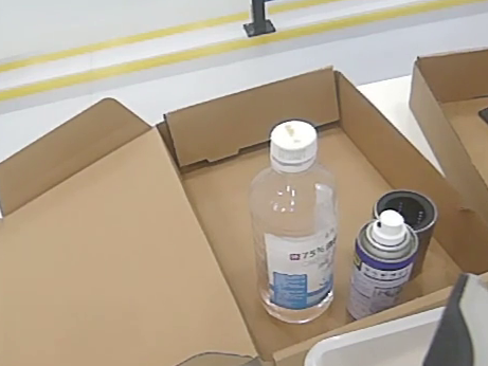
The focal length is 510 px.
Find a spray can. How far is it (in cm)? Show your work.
Pixel: (387, 249)
Edges: (354, 261), (412, 270)
Size in the image = √((412 - 354)² + (270 - 261)²) = 59 px
Actual size ≈ 4.3 cm
Depth = focal length · actual size / size in the image = 510 · 4.3 / 59 = 37.2 cm
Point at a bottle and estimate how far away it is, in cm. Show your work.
Pixel: (293, 202)
Edges: (253, 225), (337, 218)
Size in the image = √((337 - 253)² + (225 - 218)²) = 84 px
Actual size ≈ 6.0 cm
Depth = focal length · actual size / size in the image = 510 · 6.0 / 84 = 36.4 cm
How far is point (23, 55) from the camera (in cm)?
245.5
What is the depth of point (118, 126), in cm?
55.4
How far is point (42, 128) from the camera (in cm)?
213.8
